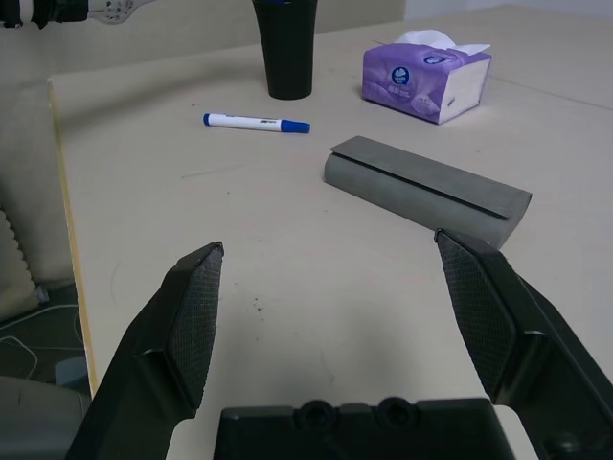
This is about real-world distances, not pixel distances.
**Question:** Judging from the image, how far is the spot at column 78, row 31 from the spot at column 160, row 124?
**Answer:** 68.5 centimetres

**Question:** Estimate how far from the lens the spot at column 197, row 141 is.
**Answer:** 42.8 centimetres

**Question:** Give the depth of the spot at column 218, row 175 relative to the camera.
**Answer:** 36.6 centimetres

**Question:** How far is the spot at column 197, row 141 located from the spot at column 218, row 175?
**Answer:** 8.7 centimetres

